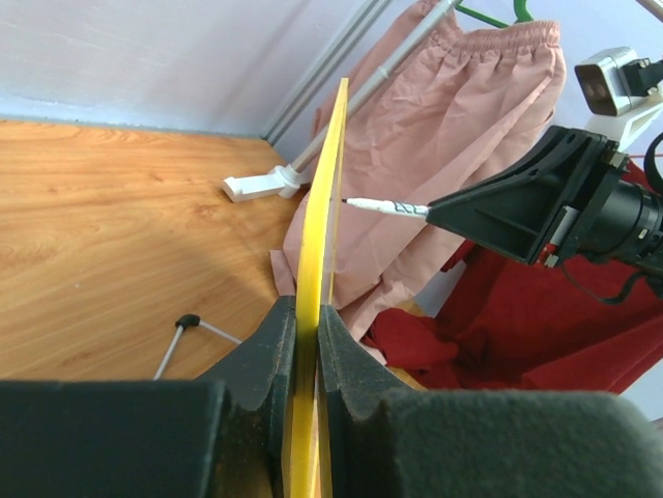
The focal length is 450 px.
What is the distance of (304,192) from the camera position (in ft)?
2.620

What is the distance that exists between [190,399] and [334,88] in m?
0.927

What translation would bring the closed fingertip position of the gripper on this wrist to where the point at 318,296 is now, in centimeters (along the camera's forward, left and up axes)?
(-2.8, -0.5, 0.7)

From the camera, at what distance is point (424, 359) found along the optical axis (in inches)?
24.99

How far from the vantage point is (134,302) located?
0.382 metres

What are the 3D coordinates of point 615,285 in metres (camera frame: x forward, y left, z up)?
(0.612, -0.379, -0.049)

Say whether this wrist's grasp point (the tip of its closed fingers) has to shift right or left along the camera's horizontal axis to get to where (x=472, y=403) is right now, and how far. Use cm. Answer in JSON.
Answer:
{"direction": "right", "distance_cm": 1.9}

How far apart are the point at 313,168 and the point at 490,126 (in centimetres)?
31.9

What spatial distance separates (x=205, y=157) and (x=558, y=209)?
1.675ft

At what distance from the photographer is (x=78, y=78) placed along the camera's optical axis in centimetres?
49.2

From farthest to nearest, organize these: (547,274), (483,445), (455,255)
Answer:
(455,255), (547,274), (483,445)

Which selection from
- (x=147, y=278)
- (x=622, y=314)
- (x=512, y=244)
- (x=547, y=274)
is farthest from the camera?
(x=547, y=274)

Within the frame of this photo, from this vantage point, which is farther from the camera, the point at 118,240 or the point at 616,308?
the point at 616,308

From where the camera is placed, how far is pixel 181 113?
68.8cm

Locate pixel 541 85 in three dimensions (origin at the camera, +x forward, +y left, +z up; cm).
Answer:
(49.1, -22.5, 17.5)

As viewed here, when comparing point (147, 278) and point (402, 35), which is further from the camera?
point (402, 35)

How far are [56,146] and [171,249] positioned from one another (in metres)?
0.160

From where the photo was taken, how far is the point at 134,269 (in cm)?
40.9

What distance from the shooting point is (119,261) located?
1.320ft

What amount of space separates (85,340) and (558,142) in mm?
384

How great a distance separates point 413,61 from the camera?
65.3cm

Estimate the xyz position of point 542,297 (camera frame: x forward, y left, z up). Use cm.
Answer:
(64.8, -29.8, -6.8)

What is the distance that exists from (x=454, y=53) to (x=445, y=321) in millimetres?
445

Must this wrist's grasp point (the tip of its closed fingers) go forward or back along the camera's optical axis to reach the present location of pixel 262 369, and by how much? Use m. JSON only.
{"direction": "back", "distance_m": 0.064}

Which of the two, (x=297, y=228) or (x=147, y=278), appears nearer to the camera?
(x=147, y=278)

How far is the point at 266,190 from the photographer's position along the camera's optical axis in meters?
0.695

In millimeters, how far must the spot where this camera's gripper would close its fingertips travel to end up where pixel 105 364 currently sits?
245
